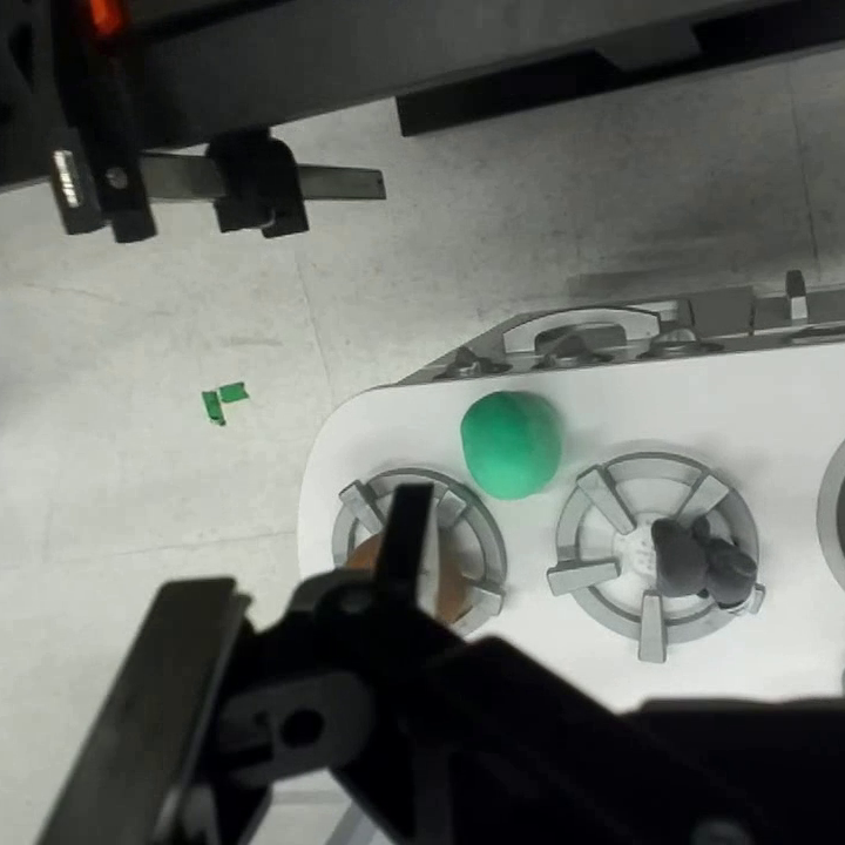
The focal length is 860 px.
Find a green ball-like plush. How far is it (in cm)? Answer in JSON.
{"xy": [512, 430], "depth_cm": 54.8}
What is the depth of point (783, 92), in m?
0.924
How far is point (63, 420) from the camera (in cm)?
128.3
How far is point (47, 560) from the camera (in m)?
1.363
